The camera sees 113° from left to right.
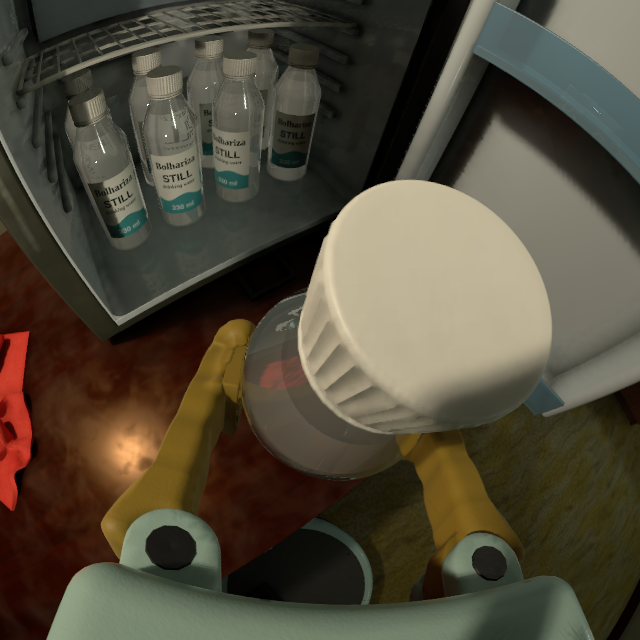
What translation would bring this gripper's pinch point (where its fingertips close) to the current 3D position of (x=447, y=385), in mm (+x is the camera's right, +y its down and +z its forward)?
(12, -14, -103)

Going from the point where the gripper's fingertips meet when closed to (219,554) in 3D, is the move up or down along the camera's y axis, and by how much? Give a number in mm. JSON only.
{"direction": "down", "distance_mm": 21}

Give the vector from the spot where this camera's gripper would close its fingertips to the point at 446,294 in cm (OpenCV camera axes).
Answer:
(1.3, -2.3, -9.9)

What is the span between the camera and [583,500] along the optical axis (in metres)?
1.051

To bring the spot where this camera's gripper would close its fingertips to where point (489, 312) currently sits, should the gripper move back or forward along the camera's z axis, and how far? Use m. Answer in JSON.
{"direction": "back", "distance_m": 0.099}

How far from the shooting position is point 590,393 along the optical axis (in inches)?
9.79

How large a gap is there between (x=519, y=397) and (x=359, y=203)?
1.17 inches

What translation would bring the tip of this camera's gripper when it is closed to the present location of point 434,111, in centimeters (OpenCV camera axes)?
(8.8, -18.3, 7.2)

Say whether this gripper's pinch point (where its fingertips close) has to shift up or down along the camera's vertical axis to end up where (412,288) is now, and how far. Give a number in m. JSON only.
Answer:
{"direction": "up", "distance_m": 0.024}

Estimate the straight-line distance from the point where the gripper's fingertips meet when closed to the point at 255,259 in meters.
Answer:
0.302

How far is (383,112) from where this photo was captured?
0.309 meters

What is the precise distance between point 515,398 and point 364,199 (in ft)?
0.097

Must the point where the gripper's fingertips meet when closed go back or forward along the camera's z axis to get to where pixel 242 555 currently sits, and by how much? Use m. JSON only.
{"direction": "forward", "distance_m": 0.119}

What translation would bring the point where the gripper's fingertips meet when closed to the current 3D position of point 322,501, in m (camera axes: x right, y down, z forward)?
(0.001, 0.162, 0.158)

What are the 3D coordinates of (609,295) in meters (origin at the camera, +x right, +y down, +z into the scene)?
(0.287, -0.024, 0.232)

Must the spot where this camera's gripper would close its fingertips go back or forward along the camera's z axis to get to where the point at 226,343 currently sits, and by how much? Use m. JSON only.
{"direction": "back", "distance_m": 0.020}

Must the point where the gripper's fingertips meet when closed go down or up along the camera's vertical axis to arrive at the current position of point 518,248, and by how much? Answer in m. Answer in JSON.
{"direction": "up", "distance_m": 0.031}

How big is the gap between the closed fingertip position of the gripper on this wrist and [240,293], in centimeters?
27.1

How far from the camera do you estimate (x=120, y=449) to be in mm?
275

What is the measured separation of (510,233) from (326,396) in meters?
0.037
